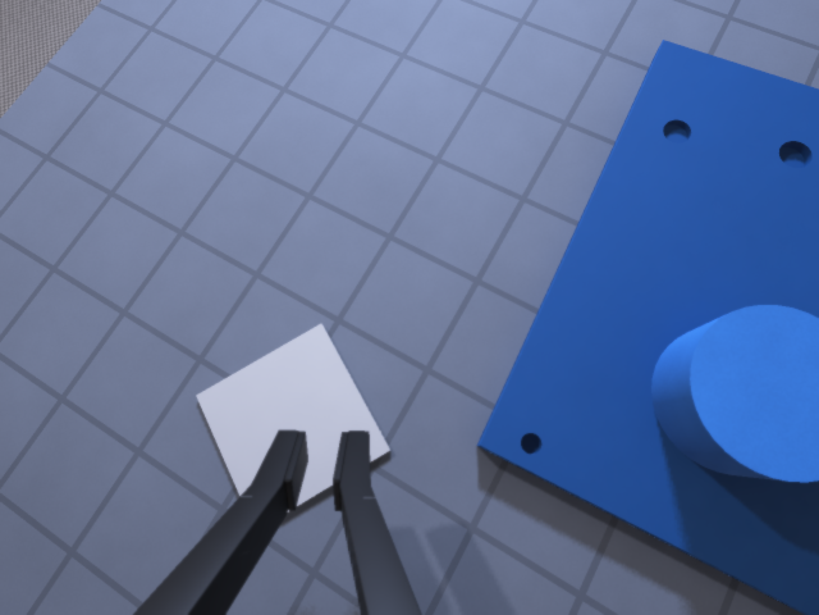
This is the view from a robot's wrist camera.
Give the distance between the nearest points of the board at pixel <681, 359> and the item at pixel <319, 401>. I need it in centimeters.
3
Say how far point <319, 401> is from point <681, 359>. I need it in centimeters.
12
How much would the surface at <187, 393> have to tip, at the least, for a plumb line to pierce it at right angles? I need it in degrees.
0
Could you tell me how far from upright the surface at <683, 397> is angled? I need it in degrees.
0
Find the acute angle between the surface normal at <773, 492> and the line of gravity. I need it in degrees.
0
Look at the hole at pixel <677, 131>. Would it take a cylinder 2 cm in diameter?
no
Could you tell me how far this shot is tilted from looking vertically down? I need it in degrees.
16
